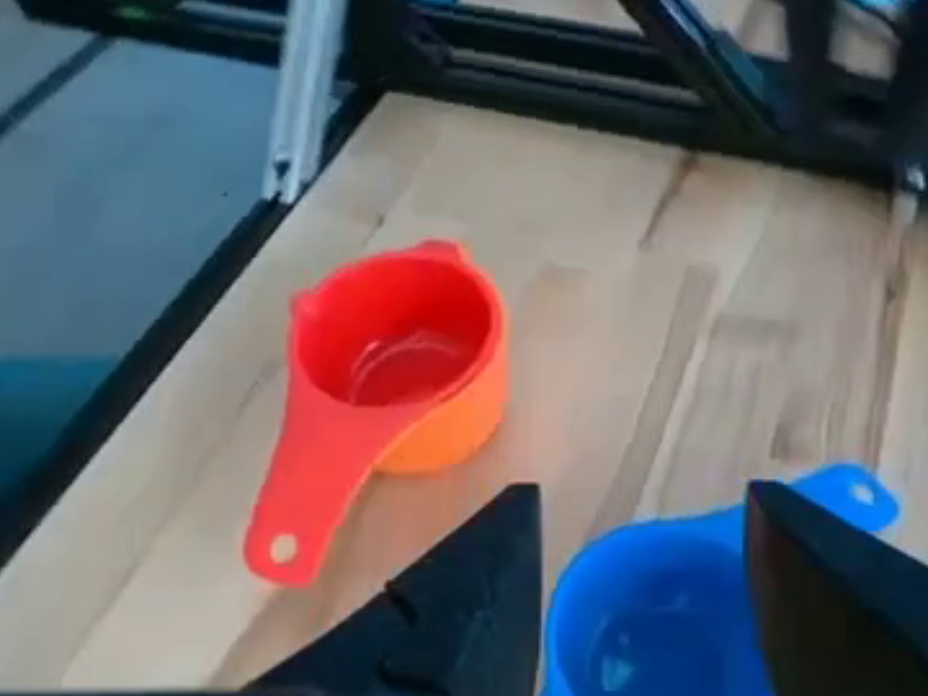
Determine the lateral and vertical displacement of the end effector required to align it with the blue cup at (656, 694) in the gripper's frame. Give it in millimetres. right by 17; down by 145
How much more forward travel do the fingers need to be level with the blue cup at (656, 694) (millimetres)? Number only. 130
